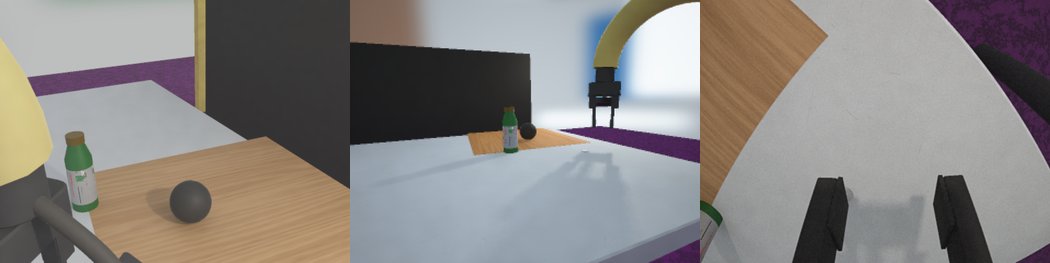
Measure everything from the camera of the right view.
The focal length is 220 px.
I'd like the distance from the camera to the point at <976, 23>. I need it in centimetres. About 72.5 cm
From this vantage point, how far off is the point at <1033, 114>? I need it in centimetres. About 91.4 cm
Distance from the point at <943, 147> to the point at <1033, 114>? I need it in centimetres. About 106.4 cm
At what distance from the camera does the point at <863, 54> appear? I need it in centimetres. About 12.4 cm
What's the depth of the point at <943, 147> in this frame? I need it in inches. About 6.2 in
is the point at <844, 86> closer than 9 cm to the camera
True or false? False
